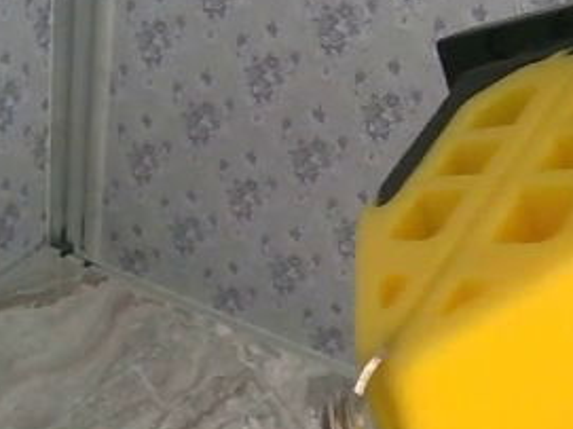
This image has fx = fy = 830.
Prompt: Which is closest to the camera between point column 275, row 187 and point column 373, row 229?
Response: point column 373, row 229

Prompt: Point column 168, row 15: how much farther than point column 555, row 104, in cm?
Response: 65.8 centimetres

Prompt: Estimate the distance from the camera to point column 159, row 138. Give it in cm.
Response: 83.9 centimetres

Prompt: Quick one: depth of point column 174, row 36, in cm?
Response: 78.2 centimetres

